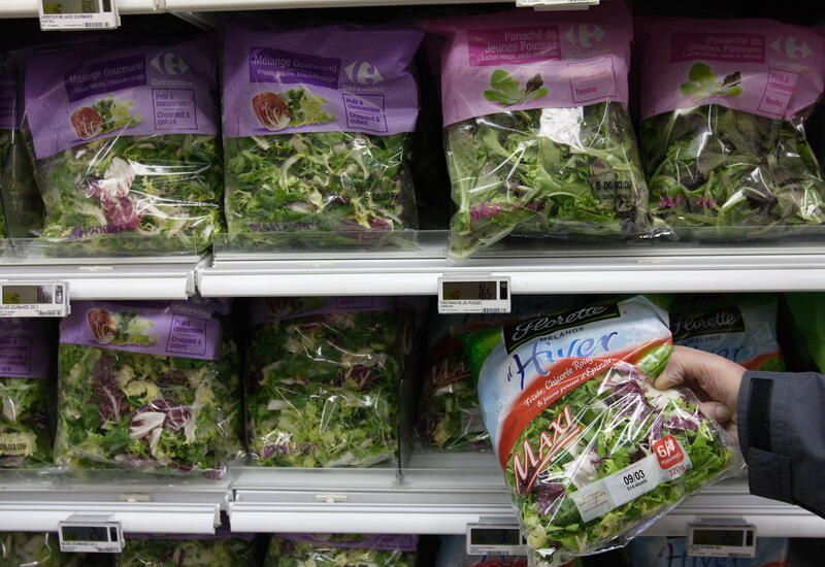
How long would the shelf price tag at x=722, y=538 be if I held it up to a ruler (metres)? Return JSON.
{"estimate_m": 0.08}
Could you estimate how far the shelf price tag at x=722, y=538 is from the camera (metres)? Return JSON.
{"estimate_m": 1.24}
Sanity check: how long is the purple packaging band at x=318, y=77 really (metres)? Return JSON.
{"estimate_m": 0.22}
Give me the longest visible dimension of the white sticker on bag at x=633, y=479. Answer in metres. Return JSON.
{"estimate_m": 0.13}
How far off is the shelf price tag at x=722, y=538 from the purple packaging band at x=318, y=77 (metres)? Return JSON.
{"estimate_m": 0.71}
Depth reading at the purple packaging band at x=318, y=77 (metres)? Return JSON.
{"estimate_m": 1.21}
